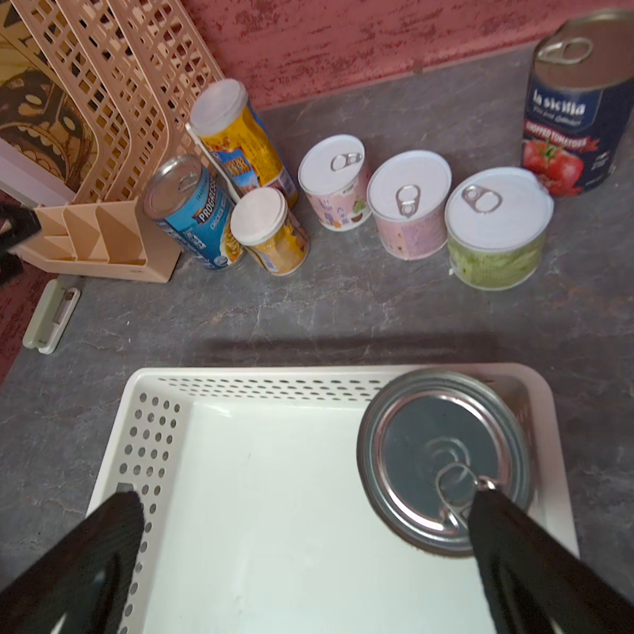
| vertical aim offset for the basket at (269, 549), gripper frame (centimetres; positive means up) | -22.0 |
| sideways move to the basket at (269, 549) (centimetres; use signs: + is right) | -2.8 |
| tool tip to the silver-lidded can at (441, 434) (centimetres) | 12.2 |
| the basket at (269, 549) forward separation from the jaw tips along the tool axis (centimetres) | 12.6 |
